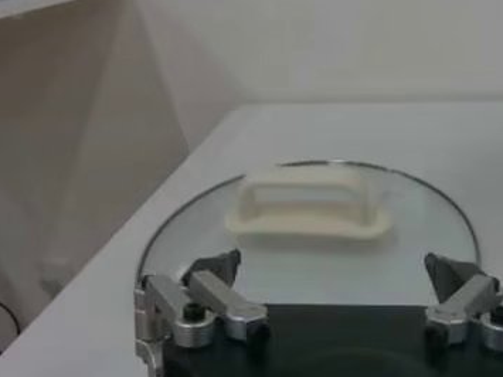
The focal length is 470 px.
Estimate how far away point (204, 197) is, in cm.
47.6
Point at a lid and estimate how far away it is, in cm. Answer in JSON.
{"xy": [301, 269], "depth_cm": 36.6}
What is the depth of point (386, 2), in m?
0.633
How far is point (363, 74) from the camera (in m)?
0.679
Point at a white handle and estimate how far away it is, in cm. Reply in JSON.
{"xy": [347, 216], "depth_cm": 37.1}
